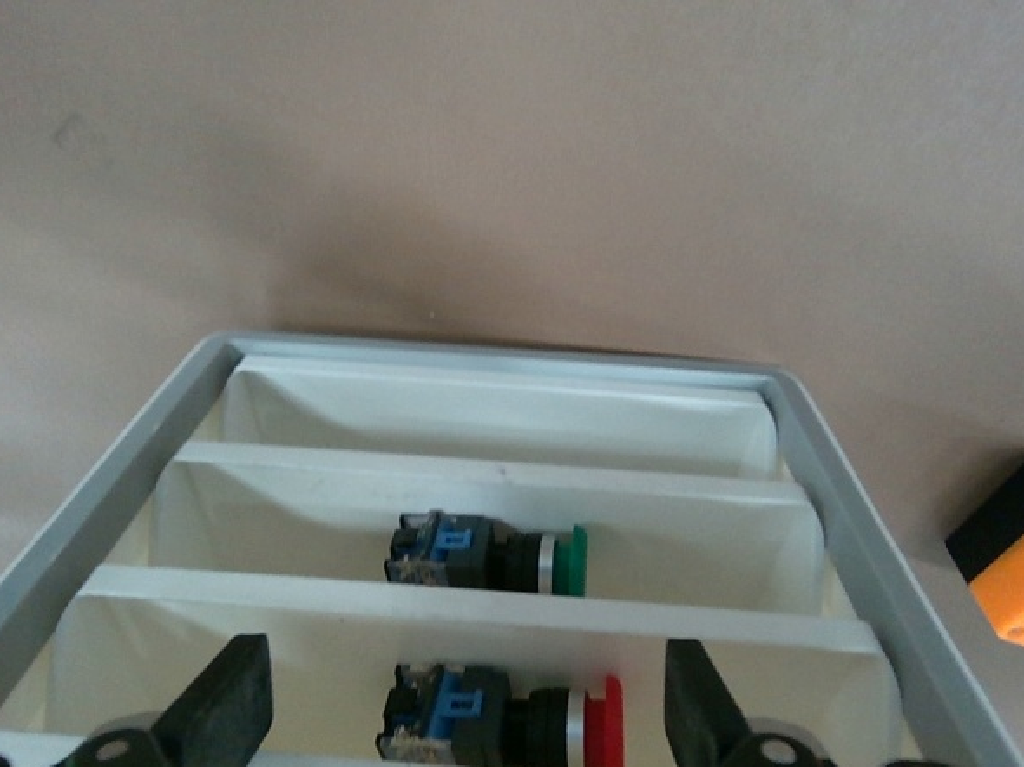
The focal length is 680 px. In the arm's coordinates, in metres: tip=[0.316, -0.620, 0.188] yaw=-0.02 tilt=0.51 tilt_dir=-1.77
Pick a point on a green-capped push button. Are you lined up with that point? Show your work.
Green-capped push button: pixel (490, 559)
Spot straight below the gripper: (526, 328)
Offset right in the picture: about -0.007 m
Offset up in the picture: about -0.048 m
Picture right, in the arm's axes = (cos(yaw), sin(yaw)) = (cos(-0.02), sin(-0.02)) = (1.000, -0.020)
Picture up, in the arm's axes = (-sin(yaw), cos(yaw)) = (0.020, 1.000)
Move = offset right * picture right + offset up * picture up = -0.007 * (1.000, -0.020) + (-0.048) * (0.020, 1.000) = (-0.008, -0.048) m
Target = tip + move = (0.316, -0.620) + (-0.008, -0.048) = (0.308, -0.668) m
Distance to move = sqrt((-0.008)^2 + (-0.048)^2) = 0.049 m
Lined up (within 0.02 m)? 0.049 >= 0.02, so no
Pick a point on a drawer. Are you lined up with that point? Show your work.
Drawer: pixel (490, 415)
Spot straight below the gripper: (526, 328)
Offset right in the picture: about -0.016 m
Offset up in the picture: about -0.035 m
Picture right, in the arm's axes = (cos(yaw), sin(yaw)) = (cos(-0.02), sin(-0.02)) = (1.000, -0.020)
Picture up, in the arm's axes = (-sin(yaw), cos(yaw)) = (0.020, 1.000)
Move = offset right * picture right + offset up * picture up = -0.016 * (1.000, -0.020) + (-0.035) * (0.020, 1.000) = (-0.017, -0.035) m
Target = tip + move = (0.316, -0.620) + (-0.017, -0.035) = (0.299, -0.655) m
Distance to move = sqrt((-0.017)^2 + (-0.035)^2) = 0.039 m
Lined up (within 0.02 m)? 0.039 >= 0.02, so no
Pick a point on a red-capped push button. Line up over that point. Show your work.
Red-capped push button: pixel (505, 717)
Spot straight below the gripper: (526, 328)
Offset right in the picture: about 0.005 m, ignoring height (the point only appears left of the landing spot because of the viewpoint)
Offset up in the picture: about -0.057 m
Picture right, in the arm's axes = (cos(yaw), sin(yaw)) = (cos(-0.02), sin(-0.02)) = (1.000, -0.020)
Picture up, in the arm's axes = (-sin(yaw), cos(yaw)) = (0.020, 1.000)
Move = offset right * picture right + offset up * picture up = 0.005 * (1.000, -0.020) + (-0.057) * (0.020, 1.000) = (0.004, -0.057) m
Target = tip + move = (0.316, -0.620) + (0.004, -0.057) = (0.320, -0.677) m
Distance to move = sqrt(0.004^2 + (-0.057)^2) = 0.057 m
Lined up to begin with (within 0.02 m)? 0.057 >= 0.02, so no
